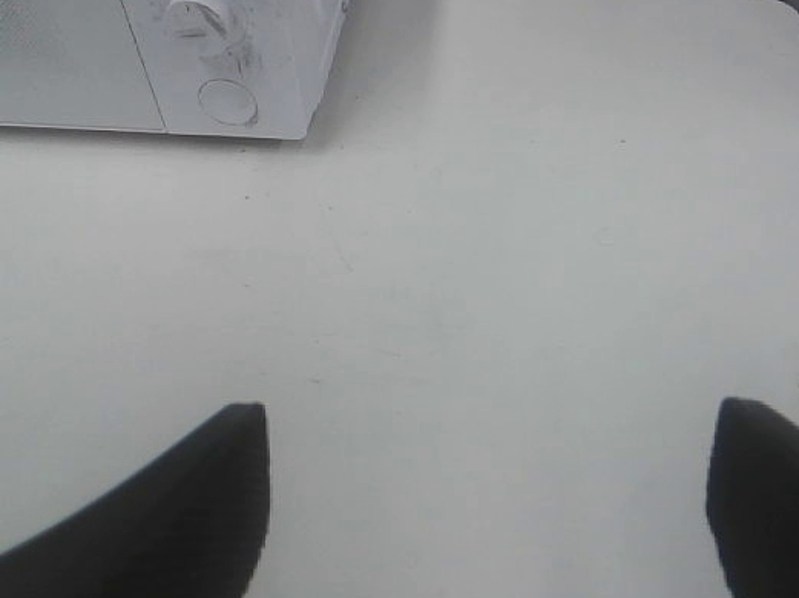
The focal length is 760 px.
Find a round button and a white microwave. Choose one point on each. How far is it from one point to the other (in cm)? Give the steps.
Round button: at (226, 98), depth ≈ 49.6 cm
White microwave: at (144, 25), depth ≈ 45.7 cm
Offset in the image plane ≈ 4.9 cm
Depth offset = 49.6 - 45.7 = 3.9 cm
Distance = sqrt(offset in the image plane^2 + depth offset^2) = sqrt(4.9^2 + 3.9^2) = 6.3 cm
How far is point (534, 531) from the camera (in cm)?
36.6
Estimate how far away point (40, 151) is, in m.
0.527
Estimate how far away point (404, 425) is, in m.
0.399
